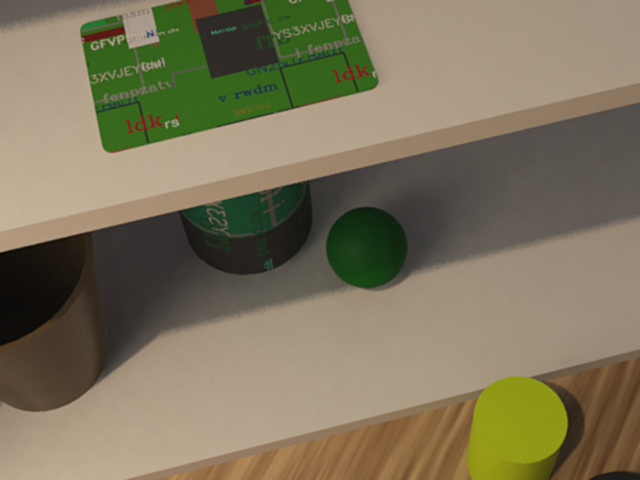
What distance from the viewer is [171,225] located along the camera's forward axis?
55.5cm

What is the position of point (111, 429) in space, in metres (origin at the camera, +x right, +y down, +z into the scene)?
(-0.097, 0.089, 0.498)

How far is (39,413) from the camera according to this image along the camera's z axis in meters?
0.504

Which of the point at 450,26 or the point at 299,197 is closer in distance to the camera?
the point at 450,26

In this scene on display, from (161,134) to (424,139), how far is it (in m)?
0.079

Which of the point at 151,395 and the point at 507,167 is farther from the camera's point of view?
the point at 507,167

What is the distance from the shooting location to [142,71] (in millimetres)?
334

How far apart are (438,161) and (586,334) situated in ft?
0.401

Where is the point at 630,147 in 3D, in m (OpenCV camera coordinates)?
(0.164, -0.049, 0.564)

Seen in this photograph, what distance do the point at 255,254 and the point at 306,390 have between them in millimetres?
70

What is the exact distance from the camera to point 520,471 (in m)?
0.445

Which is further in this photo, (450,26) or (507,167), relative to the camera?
(507,167)

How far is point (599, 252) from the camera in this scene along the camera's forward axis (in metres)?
0.533

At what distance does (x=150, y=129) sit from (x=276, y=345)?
0.702 ft

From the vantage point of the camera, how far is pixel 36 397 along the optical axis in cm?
48.3

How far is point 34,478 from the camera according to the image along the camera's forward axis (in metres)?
0.488

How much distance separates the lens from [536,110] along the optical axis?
1.052 feet
